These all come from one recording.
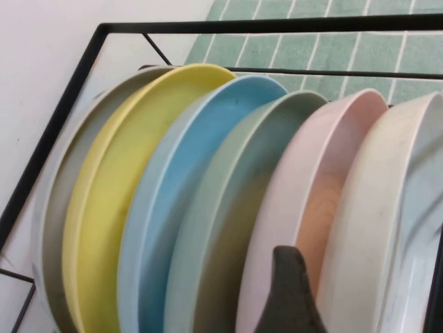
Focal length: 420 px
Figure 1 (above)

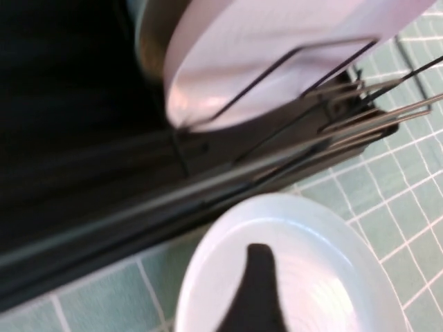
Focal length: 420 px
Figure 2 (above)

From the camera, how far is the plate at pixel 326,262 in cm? 33.1
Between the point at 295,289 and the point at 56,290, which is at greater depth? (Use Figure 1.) point at 56,290
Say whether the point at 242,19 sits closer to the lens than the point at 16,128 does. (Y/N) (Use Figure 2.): Y.
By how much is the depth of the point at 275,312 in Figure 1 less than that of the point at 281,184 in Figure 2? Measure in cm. 27.1
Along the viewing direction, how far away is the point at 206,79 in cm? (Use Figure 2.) 22.4
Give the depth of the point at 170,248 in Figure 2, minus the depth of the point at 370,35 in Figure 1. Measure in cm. -16.2
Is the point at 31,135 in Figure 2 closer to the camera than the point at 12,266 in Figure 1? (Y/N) Y.
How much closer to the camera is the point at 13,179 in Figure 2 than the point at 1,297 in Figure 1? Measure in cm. 11.5
